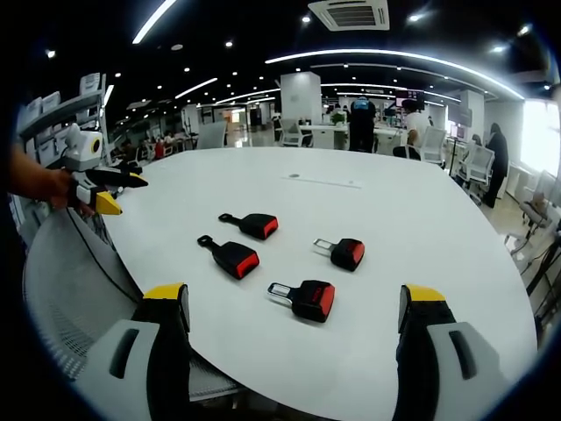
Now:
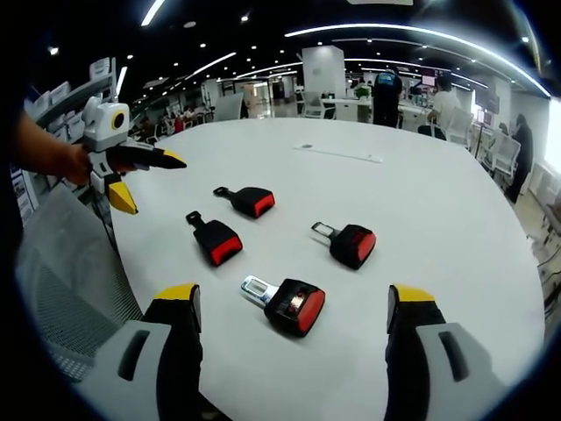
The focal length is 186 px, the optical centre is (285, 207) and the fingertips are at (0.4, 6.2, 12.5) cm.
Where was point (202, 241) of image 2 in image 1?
[225, 259]
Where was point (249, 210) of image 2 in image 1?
[258, 232]
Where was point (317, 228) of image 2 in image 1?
[318, 243]
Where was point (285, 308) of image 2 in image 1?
[309, 300]
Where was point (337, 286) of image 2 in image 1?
[341, 284]
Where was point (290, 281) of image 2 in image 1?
[307, 282]
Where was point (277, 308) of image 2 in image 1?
[302, 301]
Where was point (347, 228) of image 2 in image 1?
[342, 241]
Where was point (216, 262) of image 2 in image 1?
[239, 276]
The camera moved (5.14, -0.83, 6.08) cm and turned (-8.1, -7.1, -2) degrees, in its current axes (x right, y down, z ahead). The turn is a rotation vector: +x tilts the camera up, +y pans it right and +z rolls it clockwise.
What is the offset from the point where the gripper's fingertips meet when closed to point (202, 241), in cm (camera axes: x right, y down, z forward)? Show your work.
In image 1: (225, 259)
Lens distortion: small
Corrected for the turn = (225, 259) rotated by (8.1, 7.1, 2) degrees = (250, 229)
Shift in x = 250 - 202 = 48 px
Pixels from centre = 250 - 285 = -35 px
Depth = (focal length · move right - pixels from centre · move ahead) / shift = (186 · 5.14 - (-35) · 6.08) / 48 = (956.04 - (-212.8)) / 48 = 1168.84 / 48 = 24.4 cm
Right of the camera ≈ -11.8 cm
Down from the camera ≈ 4.9 cm
From the fingertips = (right, down, depth) - fingertips = (-11.8, 4.9, 24.4) - (0.4, 6.2, 12.5) = (-12.2, -1.3, 11.9) cm
Between the fingers? no
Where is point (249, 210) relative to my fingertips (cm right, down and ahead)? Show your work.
In image 1: (258, 232)
Lens distortion: small
Corrected for the turn = (258, 232) rotated by (8.1, 7.1, 2) degrees = (281, 205)
Shift in x = 281 - 249 = 32 px
Pixels from centre = 281 - 285 = -4 px
Depth = (focal length · move right - pixels from centre · move ahead) / shift = (186 · 5.14 - (-4) · 6.08) / 32 = (956.04 - (-24.32)) / 32 = 980.36 / 32 = 30.6 cm
Right of the camera = (x - centre x) · depth / focal length = (249 - 285) · 30.6 / 186 = -5.9 cm
Down from the camera = (y - centre y) · depth / focal length = (210 - 207) · 30.6 / 186 = 0.5 cm
From the fingertips = (right, down, depth) - fingertips = (-5.9, 0.5, 30.6) - (0.4, 6.2, 12.5) = (-6.3, -5.7, 18.1) cm
Between the fingers? no
